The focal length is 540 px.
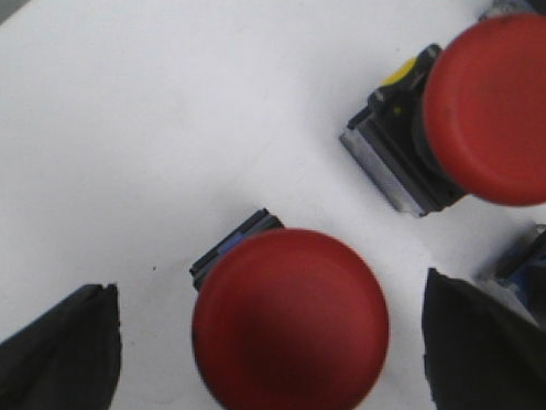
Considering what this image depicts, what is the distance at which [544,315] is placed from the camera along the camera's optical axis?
15.5 centimetres

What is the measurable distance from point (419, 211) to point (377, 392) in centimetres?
6.5

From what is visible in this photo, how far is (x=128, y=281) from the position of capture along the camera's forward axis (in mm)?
174

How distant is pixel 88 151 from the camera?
0.174 m

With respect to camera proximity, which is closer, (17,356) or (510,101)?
(17,356)

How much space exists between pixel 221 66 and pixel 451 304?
10.9 cm

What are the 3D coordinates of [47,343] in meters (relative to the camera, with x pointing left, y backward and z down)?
(0.036, -0.086, 0.022)

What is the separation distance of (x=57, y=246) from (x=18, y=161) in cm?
3.0

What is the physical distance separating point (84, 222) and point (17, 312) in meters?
0.034

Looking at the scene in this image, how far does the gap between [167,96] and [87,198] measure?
0.042 m

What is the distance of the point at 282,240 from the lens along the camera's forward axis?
104 mm

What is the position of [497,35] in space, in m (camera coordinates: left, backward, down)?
(-0.045, -0.108, -0.034)

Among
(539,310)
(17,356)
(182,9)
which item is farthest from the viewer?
(182,9)

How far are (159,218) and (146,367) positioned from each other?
0.047m

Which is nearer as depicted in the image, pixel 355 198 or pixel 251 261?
pixel 251 261

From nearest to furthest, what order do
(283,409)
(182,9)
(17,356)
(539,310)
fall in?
(17,356)
(283,409)
(539,310)
(182,9)

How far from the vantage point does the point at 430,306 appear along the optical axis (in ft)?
0.395

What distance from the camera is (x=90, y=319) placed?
0.333ft

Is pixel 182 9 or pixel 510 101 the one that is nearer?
pixel 510 101

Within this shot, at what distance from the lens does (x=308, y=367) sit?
0.103 m

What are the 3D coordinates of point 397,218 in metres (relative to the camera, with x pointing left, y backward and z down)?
(-0.042, -0.183, 0.005)

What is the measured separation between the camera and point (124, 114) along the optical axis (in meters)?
0.175

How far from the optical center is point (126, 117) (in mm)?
175
